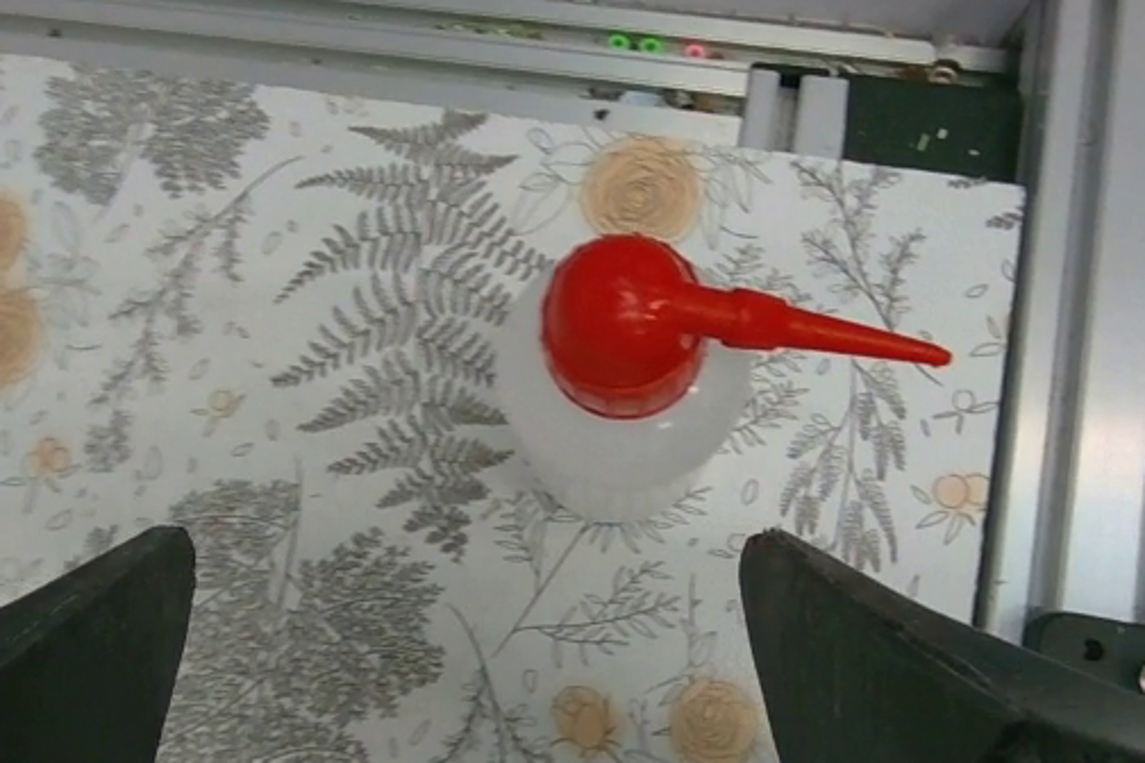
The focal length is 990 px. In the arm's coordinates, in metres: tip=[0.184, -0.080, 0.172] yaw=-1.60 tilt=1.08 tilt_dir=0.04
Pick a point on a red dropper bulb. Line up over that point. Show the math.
Red dropper bulb: pixel (634, 312)
Spot straight below the gripper: (546, 596)
Gap right in the picture ≈ 0.027 m
Gap up in the picture ≈ 0.046 m
Picture right, in the arm's axes = (cos(yaw), sin(yaw)) = (cos(-1.60), sin(-1.60)) = (-0.029, -1.000)
Picture up, in the arm's axes = (-sin(yaw), cos(yaw)) = (1.000, -0.029)
Move = gap right × picture right + gap up × picture up = 0.027 × (-0.029, -1.000) + 0.046 × (1.000, -0.029) = (0.045, -0.028) m
New position = tip + move = (0.184, -0.080) + (0.045, -0.028) = (0.229, -0.108) m
Length of the move = √(0.045² + (-0.028)²) = 0.053 m
Lined up before moving (within 0.02 m)? 0.053 ≥ 0.02, so no
